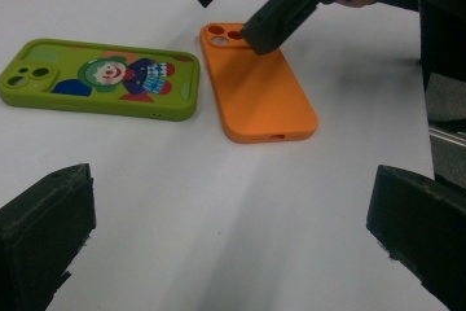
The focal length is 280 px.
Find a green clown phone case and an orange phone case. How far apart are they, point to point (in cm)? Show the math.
Green clown phone case: pixel (73, 75), depth ≈ 22.1 cm
Orange phone case: pixel (267, 113), depth ≈ 21.4 cm
Difference across the image ≈ 15.5 cm
Depth difference = 22.1 − 21.4 = 0.7 cm
Total distance = √(difference across the image² + depth difference²) = √(15.5² + 0.7²) = 15.5 cm
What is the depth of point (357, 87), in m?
0.265
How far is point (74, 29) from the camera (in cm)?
27.9
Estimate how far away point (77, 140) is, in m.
0.194
